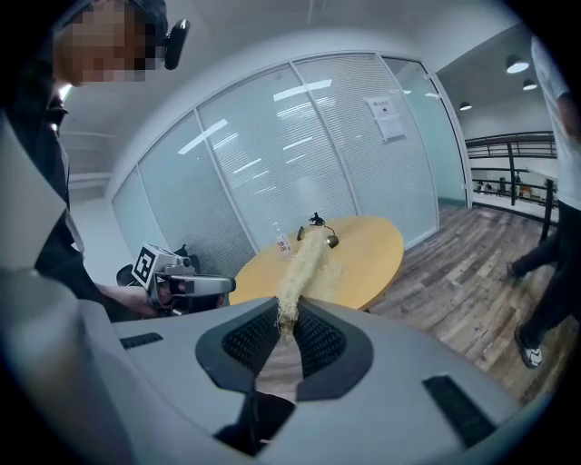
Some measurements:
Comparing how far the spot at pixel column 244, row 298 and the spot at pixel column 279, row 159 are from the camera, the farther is the spot at pixel column 279, row 159.
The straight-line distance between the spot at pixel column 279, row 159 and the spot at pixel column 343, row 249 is 99.8 centimeters.
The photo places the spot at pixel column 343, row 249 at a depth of 63.0 centimeters.
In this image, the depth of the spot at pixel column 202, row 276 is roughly 18.8 centimeters.
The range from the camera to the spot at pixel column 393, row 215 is 126.5 centimeters.
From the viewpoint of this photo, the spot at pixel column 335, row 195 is 123.6 centimeters away.
